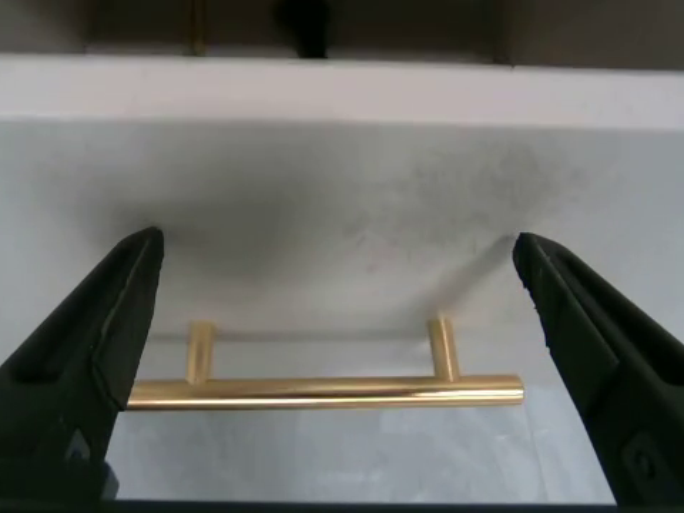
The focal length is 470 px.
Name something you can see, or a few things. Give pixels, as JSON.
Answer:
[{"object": "gold handle", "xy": [325, 388]}]

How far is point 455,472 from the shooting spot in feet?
1.72

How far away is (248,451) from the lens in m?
0.51

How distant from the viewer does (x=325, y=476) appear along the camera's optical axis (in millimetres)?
509

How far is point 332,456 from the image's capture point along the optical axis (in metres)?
0.52

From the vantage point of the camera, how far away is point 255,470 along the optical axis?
50.3 cm

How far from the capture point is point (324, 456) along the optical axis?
517 mm

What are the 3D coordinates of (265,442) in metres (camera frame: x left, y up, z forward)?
(0.086, -0.208, 0.517)

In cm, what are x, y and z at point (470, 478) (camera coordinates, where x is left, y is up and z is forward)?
(-14.1, -24.5, 52.4)

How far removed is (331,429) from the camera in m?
0.53

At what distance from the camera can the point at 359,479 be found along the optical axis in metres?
0.51
